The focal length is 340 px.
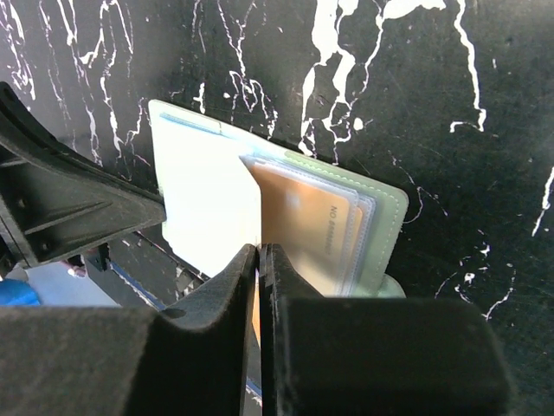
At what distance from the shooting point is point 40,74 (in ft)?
0.961

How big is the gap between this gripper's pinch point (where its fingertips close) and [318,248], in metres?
0.029

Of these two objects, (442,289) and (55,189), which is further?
(55,189)

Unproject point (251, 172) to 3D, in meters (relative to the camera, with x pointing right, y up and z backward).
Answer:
(-0.013, 0.019, -0.168)

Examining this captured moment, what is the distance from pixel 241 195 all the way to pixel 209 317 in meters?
0.115

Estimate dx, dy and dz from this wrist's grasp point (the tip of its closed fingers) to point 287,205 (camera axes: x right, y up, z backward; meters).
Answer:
(0.013, 0.019, -0.012)

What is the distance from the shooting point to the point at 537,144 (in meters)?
0.102

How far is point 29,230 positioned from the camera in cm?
19.2

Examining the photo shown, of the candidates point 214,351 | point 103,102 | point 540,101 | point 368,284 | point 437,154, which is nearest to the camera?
point 214,351

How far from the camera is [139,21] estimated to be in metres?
0.190

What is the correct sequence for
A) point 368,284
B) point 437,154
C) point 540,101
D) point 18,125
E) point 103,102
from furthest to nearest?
point 103,102 > point 18,125 > point 368,284 > point 437,154 > point 540,101

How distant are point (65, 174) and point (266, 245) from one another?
0.128 m

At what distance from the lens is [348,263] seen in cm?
15.4

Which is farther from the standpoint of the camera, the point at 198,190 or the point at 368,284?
the point at 198,190

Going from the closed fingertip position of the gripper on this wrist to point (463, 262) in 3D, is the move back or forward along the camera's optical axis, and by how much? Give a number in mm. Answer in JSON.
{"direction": "back", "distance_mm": 20}

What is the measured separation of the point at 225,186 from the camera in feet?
0.605

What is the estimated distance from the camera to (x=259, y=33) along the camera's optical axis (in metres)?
0.147

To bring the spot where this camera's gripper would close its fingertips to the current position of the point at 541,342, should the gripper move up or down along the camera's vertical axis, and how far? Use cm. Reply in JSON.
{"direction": "down", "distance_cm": 3.1}

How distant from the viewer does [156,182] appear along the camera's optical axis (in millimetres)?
241

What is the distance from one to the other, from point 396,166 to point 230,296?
0.274ft

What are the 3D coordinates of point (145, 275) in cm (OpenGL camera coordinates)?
(-12.3, -5.9, -31.6)

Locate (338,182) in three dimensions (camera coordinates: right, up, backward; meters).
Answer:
(0.026, 0.012, -0.145)

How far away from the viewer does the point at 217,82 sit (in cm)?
17.2

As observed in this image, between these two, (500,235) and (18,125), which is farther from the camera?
(18,125)

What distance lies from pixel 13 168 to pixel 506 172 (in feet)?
0.760

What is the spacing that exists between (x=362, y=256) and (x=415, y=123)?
0.059 meters

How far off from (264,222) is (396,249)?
6.5 centimetres
